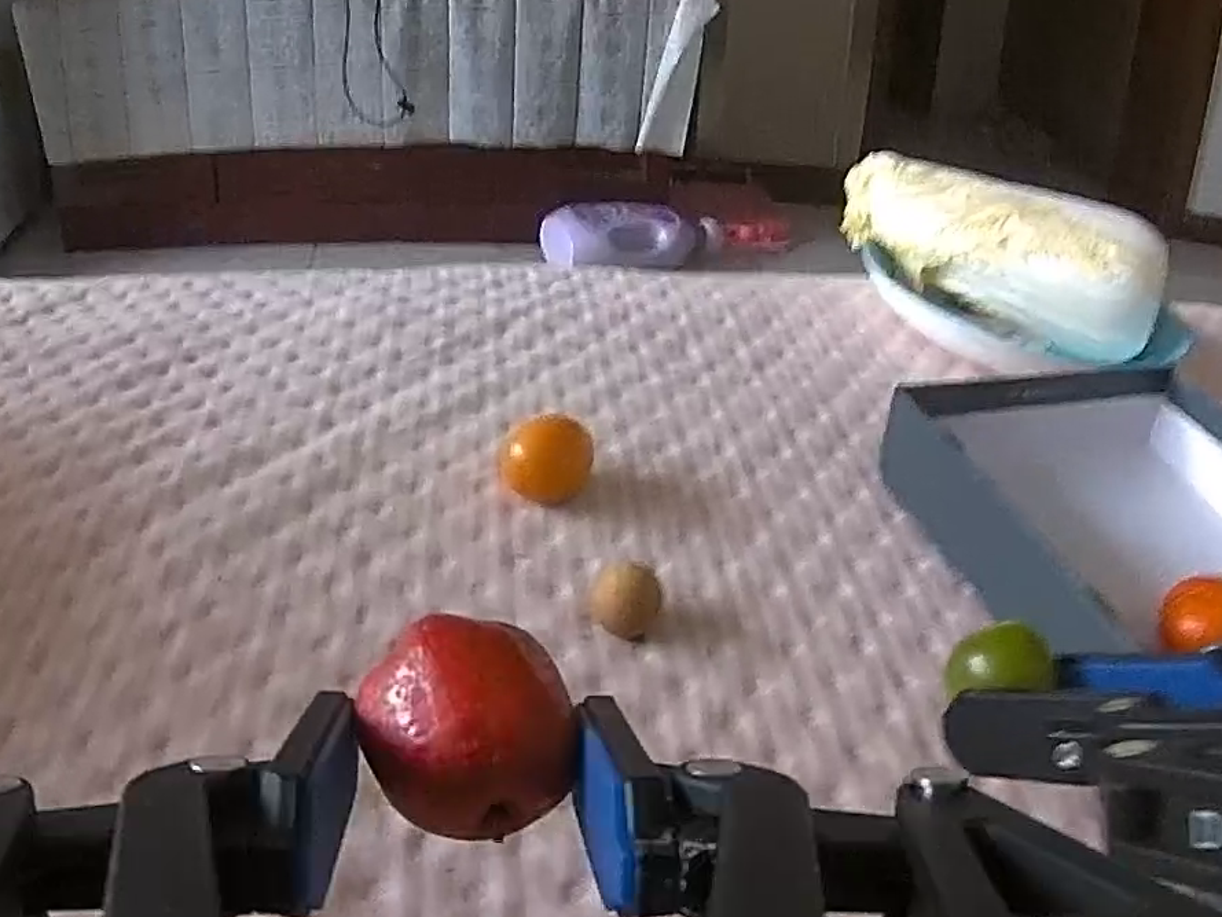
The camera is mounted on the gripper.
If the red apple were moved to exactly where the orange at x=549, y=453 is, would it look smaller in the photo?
Yes.
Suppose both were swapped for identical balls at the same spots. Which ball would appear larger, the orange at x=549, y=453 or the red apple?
The red apple.
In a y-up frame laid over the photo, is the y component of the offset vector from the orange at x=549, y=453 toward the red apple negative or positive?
Negative.
